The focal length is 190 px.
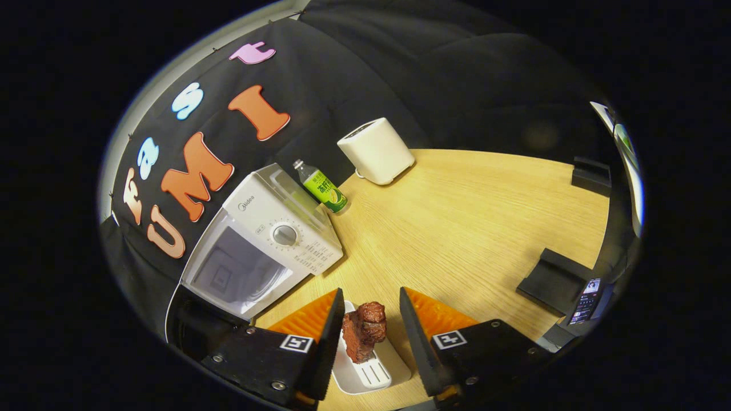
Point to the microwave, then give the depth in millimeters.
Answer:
(268, 240), 268 millimeters

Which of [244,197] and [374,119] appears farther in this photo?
[374,119]

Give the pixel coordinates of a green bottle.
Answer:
[322,185]

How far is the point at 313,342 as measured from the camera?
0.063 metres

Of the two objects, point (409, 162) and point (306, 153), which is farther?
point (306, 153)

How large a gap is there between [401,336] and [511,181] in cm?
30.2

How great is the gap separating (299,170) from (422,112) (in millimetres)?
671

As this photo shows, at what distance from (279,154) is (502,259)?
77.5cm

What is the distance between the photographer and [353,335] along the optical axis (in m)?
0.113

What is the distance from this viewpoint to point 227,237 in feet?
0.867

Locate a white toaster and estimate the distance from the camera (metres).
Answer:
(376, 149), 0.417 metres

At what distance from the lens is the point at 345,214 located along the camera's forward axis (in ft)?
1.640

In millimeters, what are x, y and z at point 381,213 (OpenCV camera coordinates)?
(36, 9, 399)

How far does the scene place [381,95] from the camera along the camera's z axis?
2.231 feet

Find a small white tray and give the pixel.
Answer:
(368, 374)

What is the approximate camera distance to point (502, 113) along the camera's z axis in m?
0.462

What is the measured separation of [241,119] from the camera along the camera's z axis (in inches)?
20.77

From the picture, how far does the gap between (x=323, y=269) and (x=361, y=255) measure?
0.082 m

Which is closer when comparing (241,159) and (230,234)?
(230,234)

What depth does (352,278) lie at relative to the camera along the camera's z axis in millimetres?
297

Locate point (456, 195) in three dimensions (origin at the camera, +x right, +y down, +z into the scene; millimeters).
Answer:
(161, -29, 293)
